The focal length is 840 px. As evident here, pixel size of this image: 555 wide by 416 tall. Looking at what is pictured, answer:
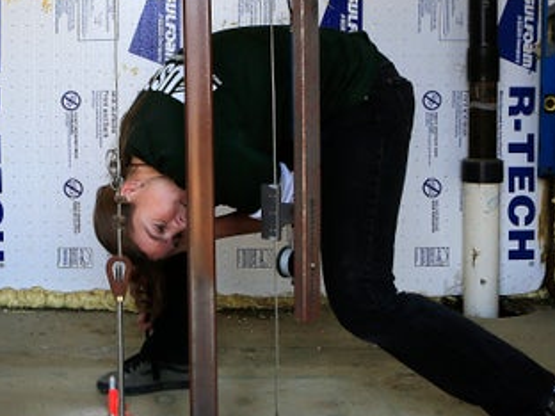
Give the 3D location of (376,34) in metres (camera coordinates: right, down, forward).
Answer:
(0.33, -0.59, 2.92)

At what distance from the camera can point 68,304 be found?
9.48 feet

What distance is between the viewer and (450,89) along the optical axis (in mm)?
2981

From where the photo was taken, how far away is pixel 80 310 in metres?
2.89

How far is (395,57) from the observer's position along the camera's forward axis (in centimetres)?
293

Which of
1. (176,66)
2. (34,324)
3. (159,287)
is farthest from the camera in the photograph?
(34,324)

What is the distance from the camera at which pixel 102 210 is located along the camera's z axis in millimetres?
1666

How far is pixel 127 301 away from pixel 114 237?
47.7 inches

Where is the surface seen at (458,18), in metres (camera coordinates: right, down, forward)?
(0.60, -0.65, 2.95)

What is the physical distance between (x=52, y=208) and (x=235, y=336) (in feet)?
2.59

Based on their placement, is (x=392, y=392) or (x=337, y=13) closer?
(x=392, y=392)

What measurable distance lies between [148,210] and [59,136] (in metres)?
1.33

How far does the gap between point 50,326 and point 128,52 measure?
96 cm

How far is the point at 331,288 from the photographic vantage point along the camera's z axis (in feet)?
5.71

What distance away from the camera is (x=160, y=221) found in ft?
5.39

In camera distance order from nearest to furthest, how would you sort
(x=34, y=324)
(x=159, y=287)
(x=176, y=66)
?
(x=176, y=66) < (x=159, y=287) < (x=34, y=324)

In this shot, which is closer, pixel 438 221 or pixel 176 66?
pixel 176 66

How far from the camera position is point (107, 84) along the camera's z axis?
2823 mm

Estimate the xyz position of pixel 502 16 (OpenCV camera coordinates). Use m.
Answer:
(0.75, -0.66, 2.98)

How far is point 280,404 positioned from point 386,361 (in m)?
0.46

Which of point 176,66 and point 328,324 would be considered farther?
point 328,324

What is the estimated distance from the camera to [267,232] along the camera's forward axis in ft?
4.77

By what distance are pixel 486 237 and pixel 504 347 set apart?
1115mm
